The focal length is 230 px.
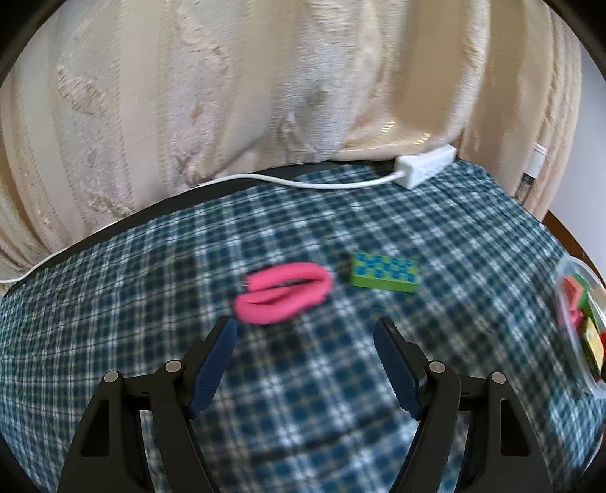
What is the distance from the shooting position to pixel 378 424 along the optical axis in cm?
12.4

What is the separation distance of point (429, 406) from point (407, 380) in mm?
17

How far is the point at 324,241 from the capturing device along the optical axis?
0.244 meters

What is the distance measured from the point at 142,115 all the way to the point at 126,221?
170mm

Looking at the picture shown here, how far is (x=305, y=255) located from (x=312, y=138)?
16.4 centimetres

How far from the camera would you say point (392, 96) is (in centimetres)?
30.4

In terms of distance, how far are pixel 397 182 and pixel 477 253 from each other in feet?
0.519

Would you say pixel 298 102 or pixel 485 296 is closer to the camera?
pixel 485 296

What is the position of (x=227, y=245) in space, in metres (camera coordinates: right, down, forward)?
(-0.083, -0.012, 0.244)

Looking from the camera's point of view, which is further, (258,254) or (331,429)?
(258,254)

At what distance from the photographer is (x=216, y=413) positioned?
13.2cm

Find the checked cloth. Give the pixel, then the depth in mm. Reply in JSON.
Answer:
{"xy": [303, 398], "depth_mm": 142}

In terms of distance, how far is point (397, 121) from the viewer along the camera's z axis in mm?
311

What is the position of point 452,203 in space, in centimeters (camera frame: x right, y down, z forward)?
(22.1, -7.9, 29.0)

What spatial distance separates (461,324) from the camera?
169 mm

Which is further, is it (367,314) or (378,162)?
(378,162)

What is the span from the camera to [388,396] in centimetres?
13.9

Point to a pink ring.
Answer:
(284, 292)

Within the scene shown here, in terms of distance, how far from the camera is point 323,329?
0.179 metres
